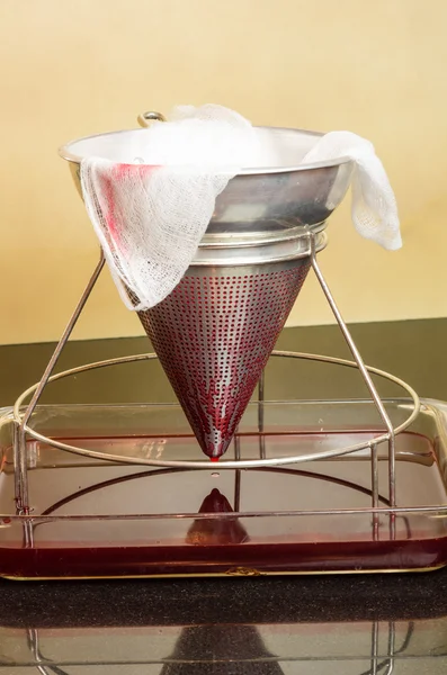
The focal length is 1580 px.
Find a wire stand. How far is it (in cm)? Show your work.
Location: (223, 465)
Edges: (14, 417), (416, 414)
Size in the image = sqrt((416 - 14)^2 + (417 - 414)^2) = 402 px
Real size: about 27.0 cm
Distance = focal length * real size / size in the image = 1580 * 27.0 / 402 = 106.1 cm
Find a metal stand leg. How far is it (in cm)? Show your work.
Location: (364, 376)
Edges: (312, 236), (393, 531)
Size in the image = sqrt((393 - 312)^2 + (531 - 236)^2) = 306 px
Real size: about 19.8 cm
Distance = focal length * real size / size in the image = 1580 * 19.8 / 306 = 102.2 cm
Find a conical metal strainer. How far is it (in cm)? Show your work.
Location: (237, 277)
Edges: (203, 450), (279, 128)
Size in the image = sqrt((279 - 203)^2 + (450 - 128)^2) = 331 px
Real size: about 21.6 cm
Distance = focal length * real size / size in the image = 1580 * 21.6 / 331 = 103.1 cm
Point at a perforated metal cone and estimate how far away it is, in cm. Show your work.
Location: (222, 339)
Edges: (190, 424), (251, 267)
Size in the image = sqrt((251 - 190)^2 + (424 - 267)^2) = 168 px
Real size: about 11.2 cm
Distance = focal length * real size / size in the image = 1580 * 11.2 / 168 = 105.3 cm
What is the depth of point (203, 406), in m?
1.080
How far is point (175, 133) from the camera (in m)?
1.092
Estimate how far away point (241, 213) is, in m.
0.973
